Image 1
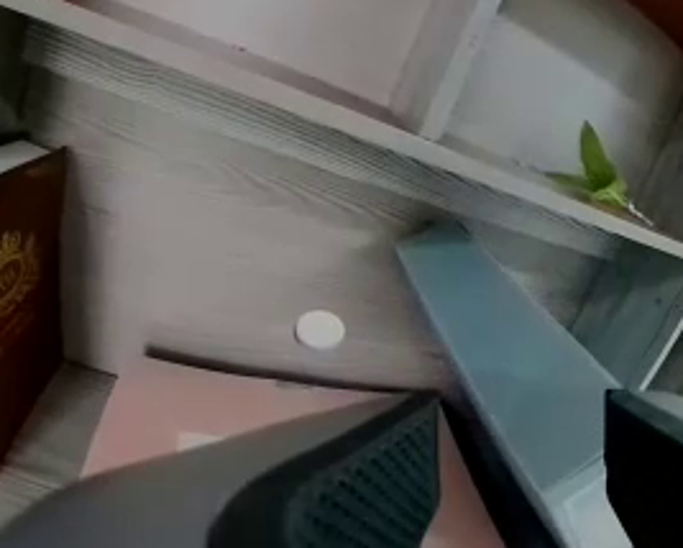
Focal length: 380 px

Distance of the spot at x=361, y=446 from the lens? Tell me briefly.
Maybe 7.4 cm.
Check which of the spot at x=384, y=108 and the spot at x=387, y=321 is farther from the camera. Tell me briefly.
The spot at x=387, y=321 is further away.
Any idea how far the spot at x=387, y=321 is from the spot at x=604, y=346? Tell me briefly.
24.9 cm
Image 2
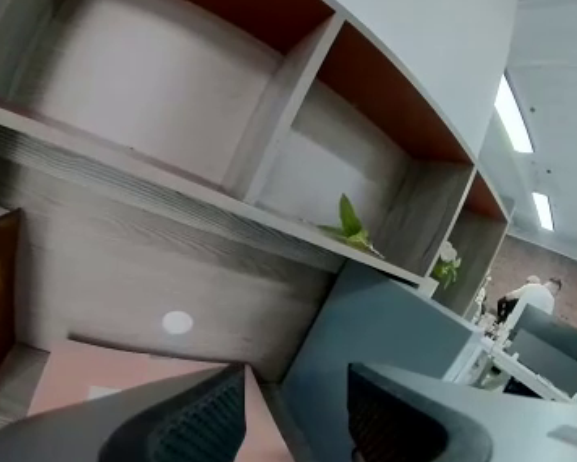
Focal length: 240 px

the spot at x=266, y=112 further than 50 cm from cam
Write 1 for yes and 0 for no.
0
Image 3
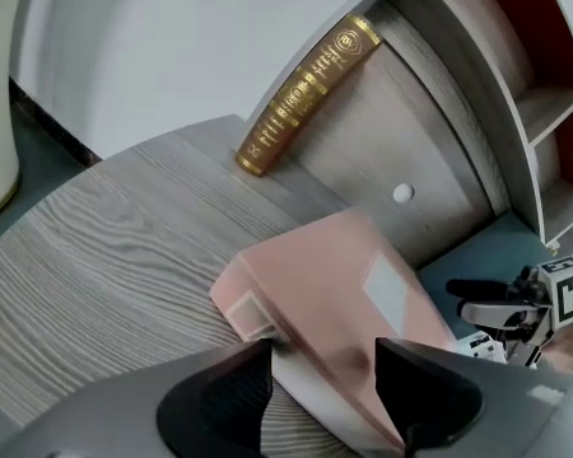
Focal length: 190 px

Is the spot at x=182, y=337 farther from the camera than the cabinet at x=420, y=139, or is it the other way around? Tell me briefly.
My answer is the cabinet at x=420, y=139.
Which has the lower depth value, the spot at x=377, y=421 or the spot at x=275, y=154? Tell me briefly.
Should be the spot at x=377, y=421.
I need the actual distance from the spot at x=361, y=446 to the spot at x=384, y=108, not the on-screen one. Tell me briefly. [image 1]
About 26.8 cm, straight-line.
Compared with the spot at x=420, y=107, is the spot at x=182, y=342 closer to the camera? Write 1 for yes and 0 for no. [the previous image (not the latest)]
0
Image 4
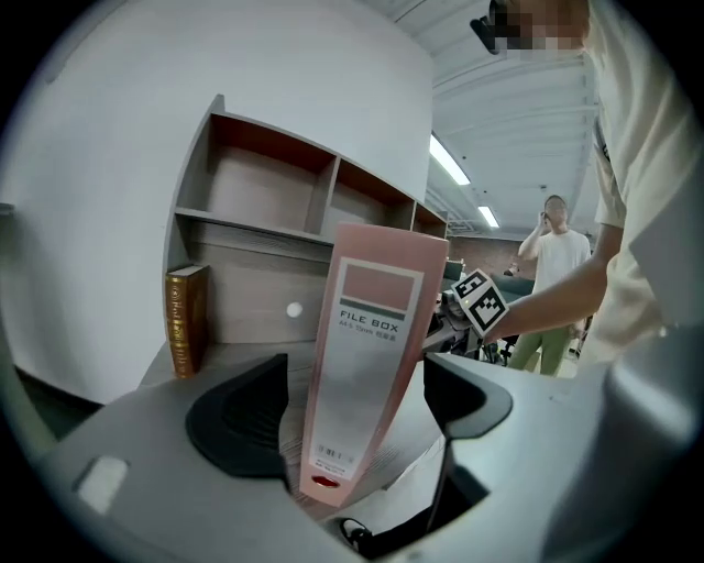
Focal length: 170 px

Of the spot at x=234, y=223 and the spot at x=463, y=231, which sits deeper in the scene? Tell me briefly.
Farther: the spot at x=463, y=231
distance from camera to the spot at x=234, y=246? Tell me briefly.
Looks like 36.8 cm.
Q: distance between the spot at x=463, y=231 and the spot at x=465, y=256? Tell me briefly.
Roughly 83.0 cm.
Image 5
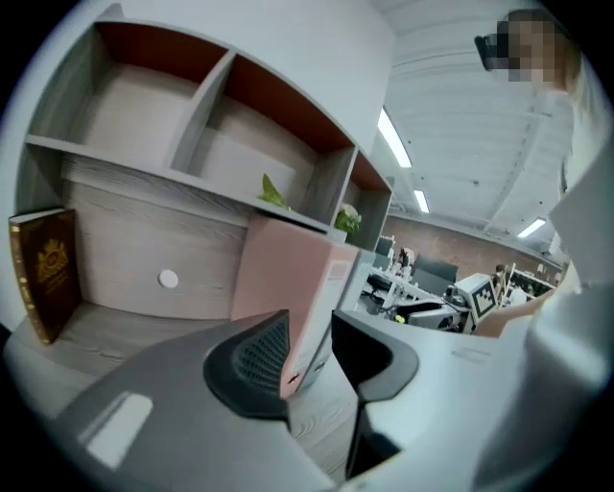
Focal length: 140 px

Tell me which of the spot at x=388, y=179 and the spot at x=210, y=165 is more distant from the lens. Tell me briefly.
The spot at x=388, y=179 is deeper.
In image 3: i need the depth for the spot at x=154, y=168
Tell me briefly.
About 17.0 cm from the camera.
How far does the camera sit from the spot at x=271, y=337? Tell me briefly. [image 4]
It's roughly 47.3 cm from the lens.
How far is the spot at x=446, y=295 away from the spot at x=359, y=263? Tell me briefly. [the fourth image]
My estimate is 24.7 cm.
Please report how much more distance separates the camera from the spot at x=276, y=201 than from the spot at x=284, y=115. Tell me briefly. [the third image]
4.9 cm more distance.
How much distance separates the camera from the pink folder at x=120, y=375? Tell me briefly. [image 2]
Roughly 26.1 cm from the viewpoint.
